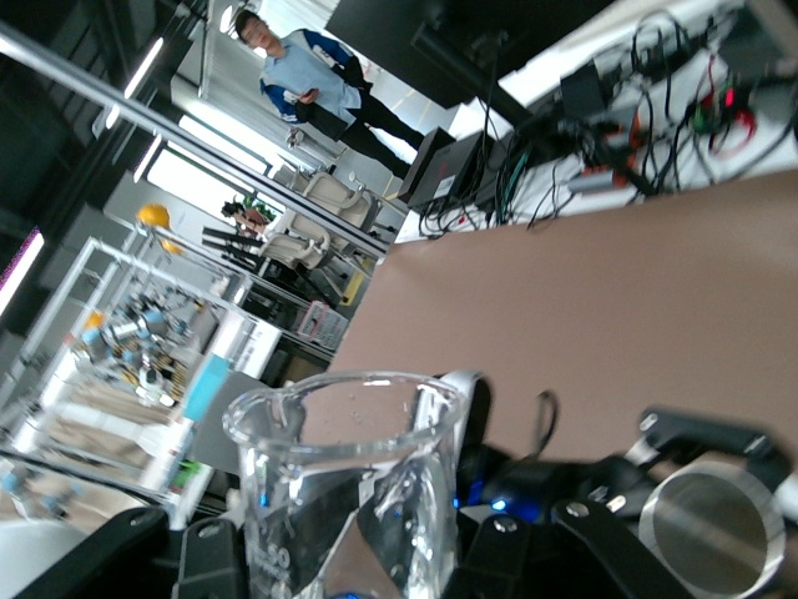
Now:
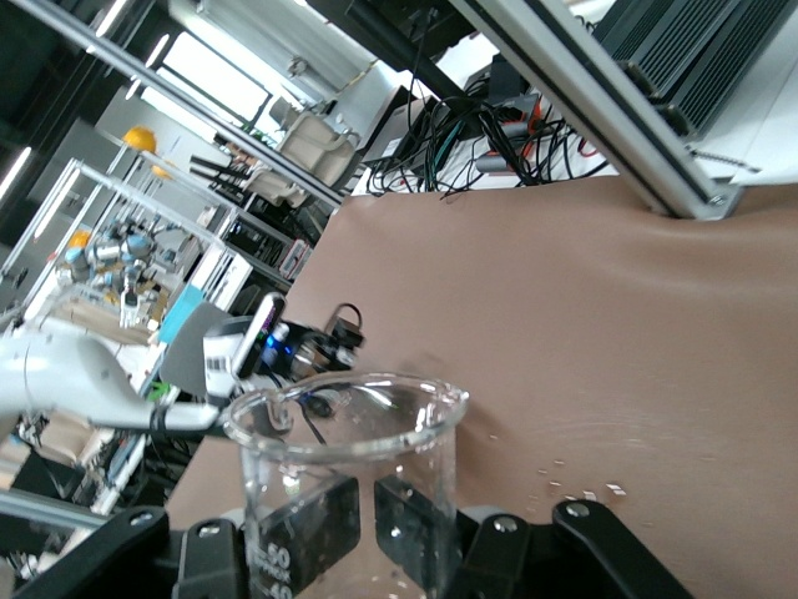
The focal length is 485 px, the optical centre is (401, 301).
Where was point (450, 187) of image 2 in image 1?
[533, 216]
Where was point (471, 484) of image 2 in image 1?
hidden
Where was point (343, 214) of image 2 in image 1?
[391, 262]
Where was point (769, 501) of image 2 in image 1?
out of view
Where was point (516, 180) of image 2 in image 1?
[627, 196]
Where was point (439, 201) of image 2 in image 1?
[523, 232]
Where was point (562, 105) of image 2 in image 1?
out of view
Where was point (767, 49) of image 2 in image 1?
out of view
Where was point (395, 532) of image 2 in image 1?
moved
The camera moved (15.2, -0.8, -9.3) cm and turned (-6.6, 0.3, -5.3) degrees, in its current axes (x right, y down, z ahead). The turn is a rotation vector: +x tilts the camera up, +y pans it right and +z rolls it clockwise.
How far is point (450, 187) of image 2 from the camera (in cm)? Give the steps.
Same point in image 1: (533, 216)
Lens distortion: small
With the camera's turn undone = (533, 216) rotated by (6.6, -0.3, 5.3) degrees = (544, 170)
Shift in x = 544 - 450 = 94 px
Pixels from centre = 544 - 401 = 143 px
Depth = (focal length * move right - pixels from centre * move ahead) / shift = (485 * 15.2 - 143 * (-9.3)) / 94 = (7372 - (-1329.9)) / 94 = 8701.9 / 94 = 92.6 cm
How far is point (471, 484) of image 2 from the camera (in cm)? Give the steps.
Same point in image 1: hidden, so can't triangulate
Depth by eye ≈ 51.4 cm
